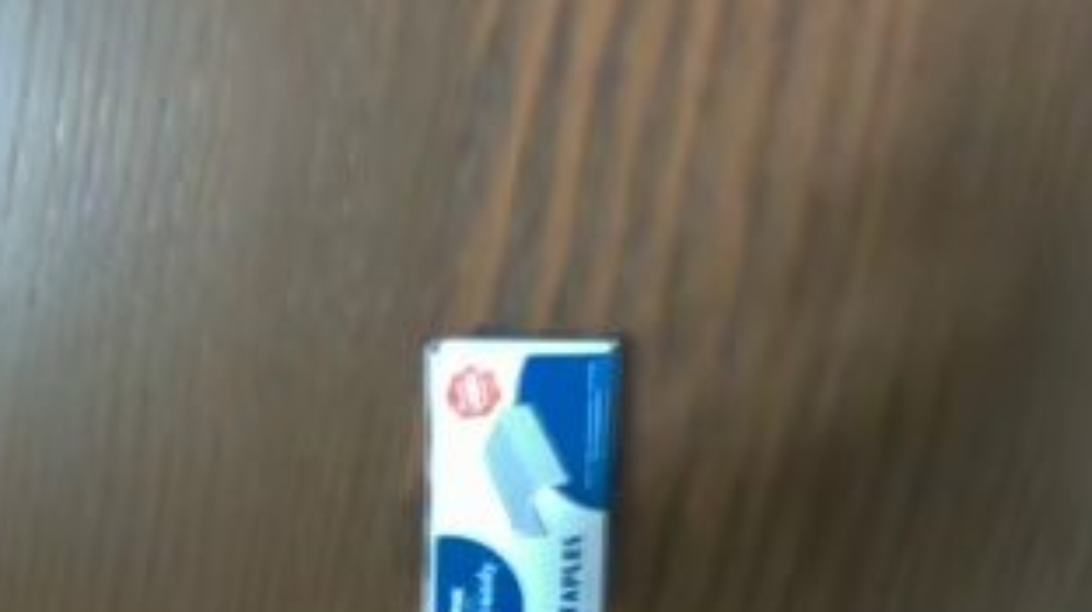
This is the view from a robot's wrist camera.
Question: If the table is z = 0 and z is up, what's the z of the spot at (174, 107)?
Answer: Approx. 0.0 centimetres

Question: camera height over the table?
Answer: Approx. 19.6 centimetres

